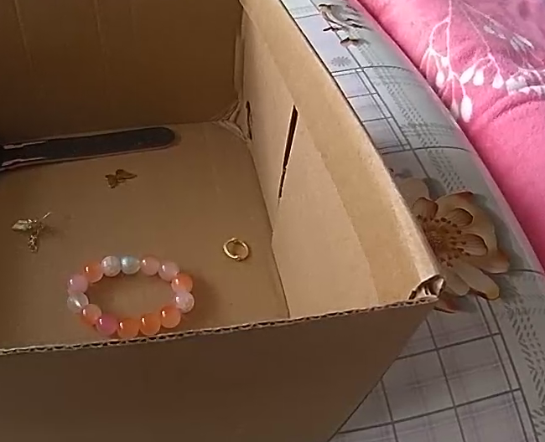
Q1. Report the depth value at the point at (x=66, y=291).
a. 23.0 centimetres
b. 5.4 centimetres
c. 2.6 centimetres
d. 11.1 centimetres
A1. a

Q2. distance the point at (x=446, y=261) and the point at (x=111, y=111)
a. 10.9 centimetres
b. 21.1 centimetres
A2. b

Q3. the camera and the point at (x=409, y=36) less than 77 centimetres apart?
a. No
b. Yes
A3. b

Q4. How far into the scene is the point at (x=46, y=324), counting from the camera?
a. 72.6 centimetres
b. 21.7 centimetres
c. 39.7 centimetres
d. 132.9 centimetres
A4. b

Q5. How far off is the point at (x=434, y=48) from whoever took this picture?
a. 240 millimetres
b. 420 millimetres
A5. b

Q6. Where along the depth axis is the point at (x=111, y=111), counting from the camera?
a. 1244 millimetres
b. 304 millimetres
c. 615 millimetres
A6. b

